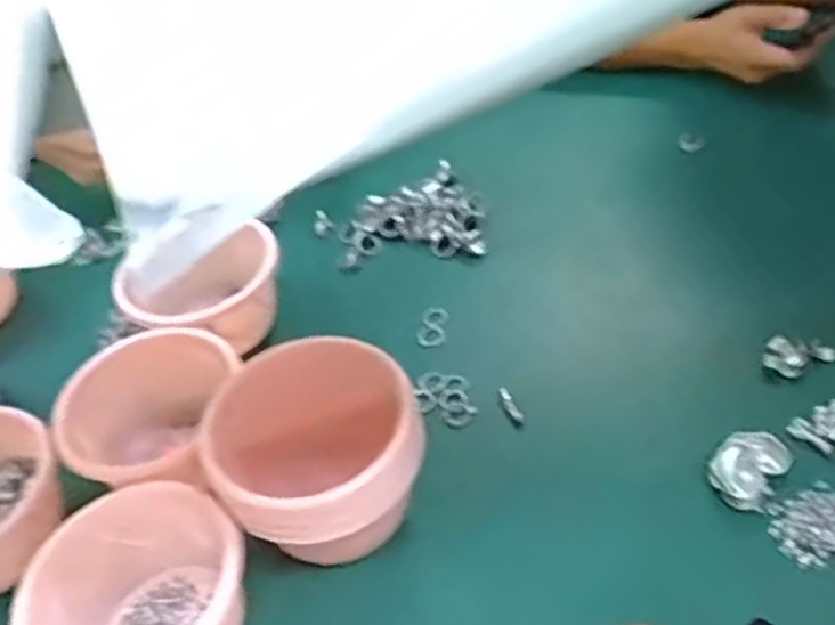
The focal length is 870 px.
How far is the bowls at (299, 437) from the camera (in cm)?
64.8
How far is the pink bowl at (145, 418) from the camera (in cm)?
71.1
